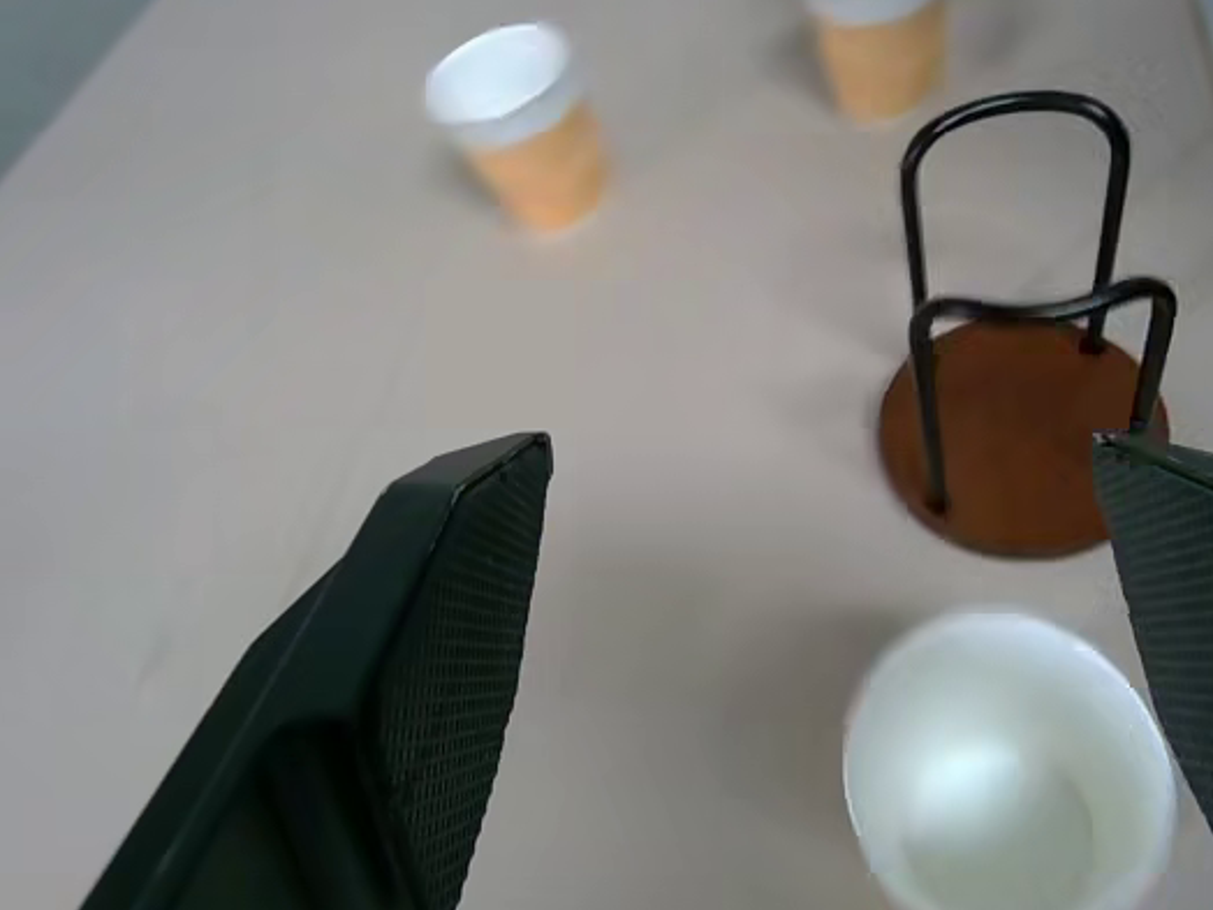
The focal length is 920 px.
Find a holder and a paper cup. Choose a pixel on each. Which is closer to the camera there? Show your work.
Holder: pixel (982, 478), depth ≈ 33.3 cm
Paper cup: pixel (878, 8), depth ≈ 40.3 cm
Depths: 33.3 < 40.3
Closer: holder
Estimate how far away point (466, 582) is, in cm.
7.5
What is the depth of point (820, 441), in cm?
36.8
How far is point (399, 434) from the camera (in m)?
0.42
